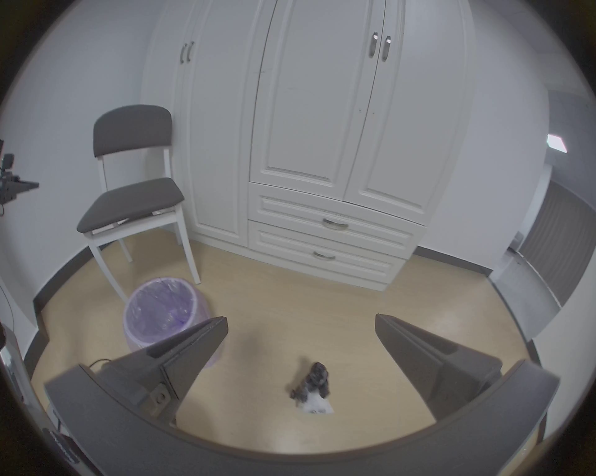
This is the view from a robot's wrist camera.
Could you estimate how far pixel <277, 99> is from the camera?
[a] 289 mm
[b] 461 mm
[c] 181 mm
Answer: b
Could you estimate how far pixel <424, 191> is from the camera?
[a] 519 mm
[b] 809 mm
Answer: a
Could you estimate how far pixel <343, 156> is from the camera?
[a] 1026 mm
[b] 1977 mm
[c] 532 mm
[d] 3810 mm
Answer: c
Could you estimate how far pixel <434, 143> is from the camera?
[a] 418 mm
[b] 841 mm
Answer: a
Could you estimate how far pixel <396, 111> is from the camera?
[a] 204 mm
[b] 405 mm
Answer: b
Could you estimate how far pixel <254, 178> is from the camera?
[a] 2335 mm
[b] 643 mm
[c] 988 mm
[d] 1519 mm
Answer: b
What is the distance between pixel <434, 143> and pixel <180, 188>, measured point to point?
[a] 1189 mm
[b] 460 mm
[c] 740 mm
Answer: a
